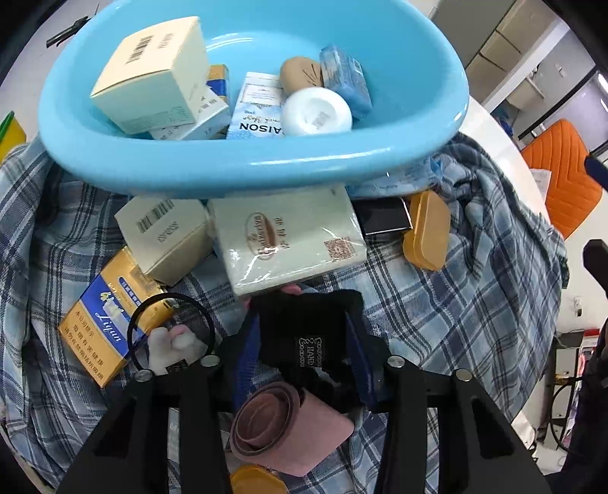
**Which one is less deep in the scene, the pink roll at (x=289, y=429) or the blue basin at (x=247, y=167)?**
the blue basin

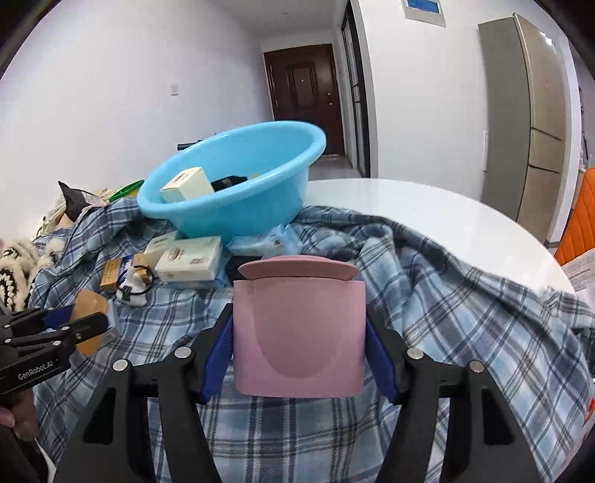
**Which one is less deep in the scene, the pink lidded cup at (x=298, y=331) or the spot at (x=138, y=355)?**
the pink lidded cup at (x=298, y=331)

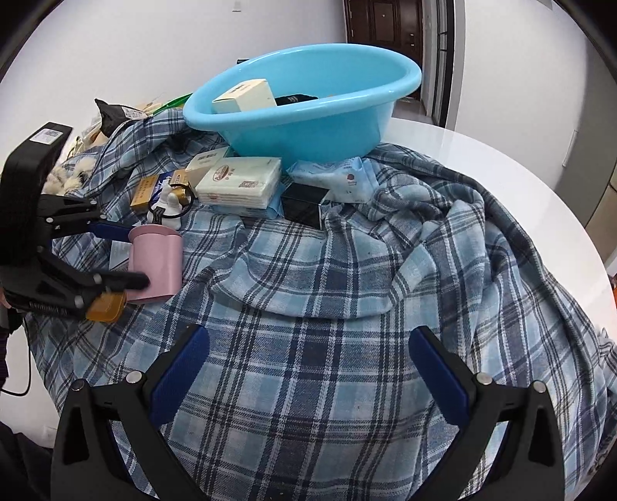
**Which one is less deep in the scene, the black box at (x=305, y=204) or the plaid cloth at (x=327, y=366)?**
the plaid cloth

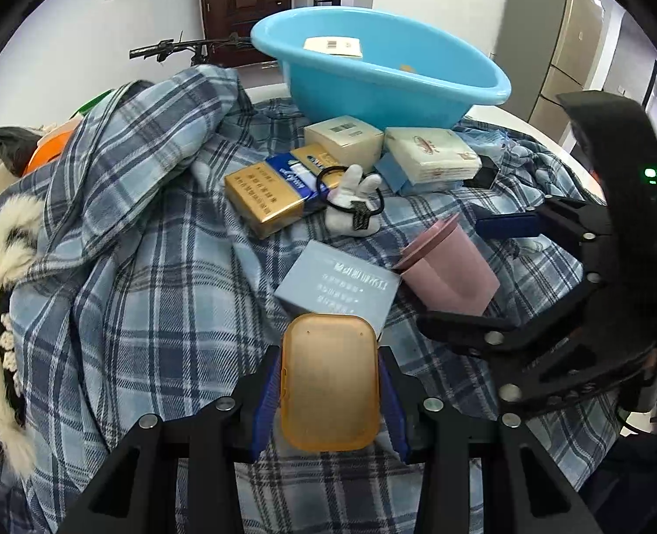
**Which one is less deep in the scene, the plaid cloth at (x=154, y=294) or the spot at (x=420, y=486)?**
the spot at (x=420, y=486)

